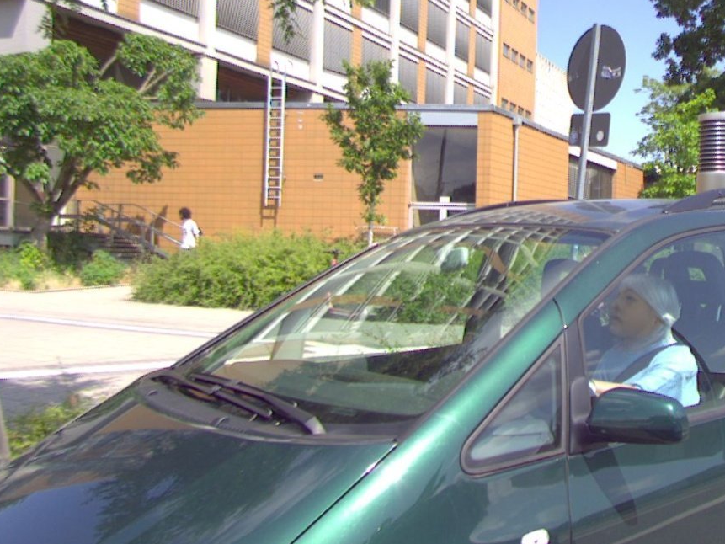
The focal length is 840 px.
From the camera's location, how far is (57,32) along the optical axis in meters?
5.28

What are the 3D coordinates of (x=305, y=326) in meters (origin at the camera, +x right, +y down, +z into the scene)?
(-0.21, 0.20, 3.31)

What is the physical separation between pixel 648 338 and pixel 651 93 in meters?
71.6

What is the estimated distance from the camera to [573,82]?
5.94m

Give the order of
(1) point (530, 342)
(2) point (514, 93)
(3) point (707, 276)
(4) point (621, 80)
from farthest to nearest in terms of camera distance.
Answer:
(2) point (514, 93) > (4) point (621, 80) > (1) point (530, 342) > (3) point (707, 276)

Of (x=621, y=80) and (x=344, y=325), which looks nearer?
(x=344, y=325)

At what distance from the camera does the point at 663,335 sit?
4.21 m

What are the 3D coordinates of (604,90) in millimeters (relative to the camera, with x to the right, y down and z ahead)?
(1714, -1242, 5724)

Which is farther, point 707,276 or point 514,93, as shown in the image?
point 514,93

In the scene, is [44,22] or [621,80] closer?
[44,22]

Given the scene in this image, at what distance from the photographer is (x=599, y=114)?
18.8 feet

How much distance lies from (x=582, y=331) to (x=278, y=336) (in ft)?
4.19

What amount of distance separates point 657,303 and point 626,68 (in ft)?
10.5

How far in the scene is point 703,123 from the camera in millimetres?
17475

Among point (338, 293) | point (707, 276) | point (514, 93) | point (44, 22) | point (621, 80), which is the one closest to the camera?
point (707, 276)

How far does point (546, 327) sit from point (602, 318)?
1.20ft

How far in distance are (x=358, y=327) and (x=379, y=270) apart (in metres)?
0.24

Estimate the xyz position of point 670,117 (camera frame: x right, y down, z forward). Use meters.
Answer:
(8.25, -3.99, 21.35)

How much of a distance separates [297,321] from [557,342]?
48.0 inches

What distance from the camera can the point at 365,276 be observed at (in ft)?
10.7

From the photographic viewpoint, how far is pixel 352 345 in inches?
134

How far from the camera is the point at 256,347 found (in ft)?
10.7

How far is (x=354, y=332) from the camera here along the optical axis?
349 cm
